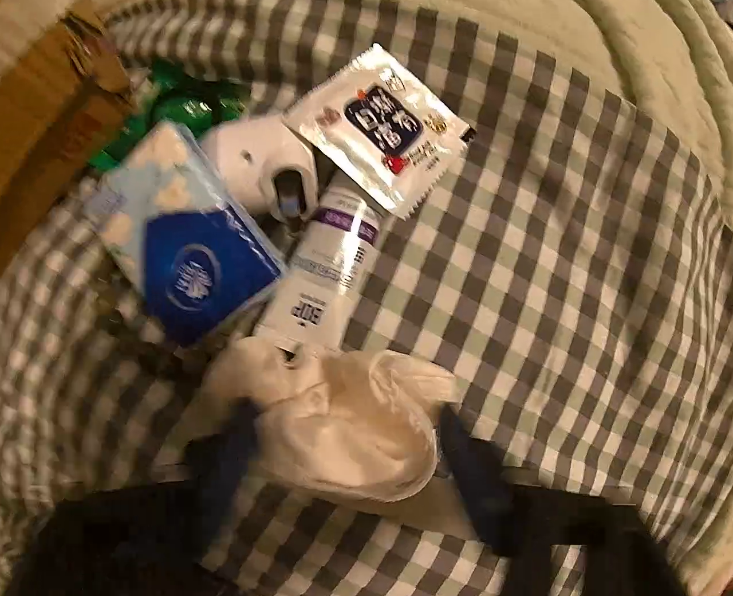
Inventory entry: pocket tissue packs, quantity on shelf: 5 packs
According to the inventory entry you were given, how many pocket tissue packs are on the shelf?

5 packs

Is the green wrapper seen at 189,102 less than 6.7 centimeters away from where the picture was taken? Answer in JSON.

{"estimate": false}

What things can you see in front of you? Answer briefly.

Tissue pack, tube, shiny sachet, white device, green wrapper, cardboard, pale crumpled item

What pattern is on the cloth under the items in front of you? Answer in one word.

Checkered

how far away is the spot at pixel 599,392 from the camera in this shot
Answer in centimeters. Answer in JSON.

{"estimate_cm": 15.5}

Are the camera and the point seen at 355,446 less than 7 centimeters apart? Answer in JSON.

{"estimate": false}

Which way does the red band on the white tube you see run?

The band is purple, not red; it runs across the tube.

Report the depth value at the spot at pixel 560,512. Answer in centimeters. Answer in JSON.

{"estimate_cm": 6.1}

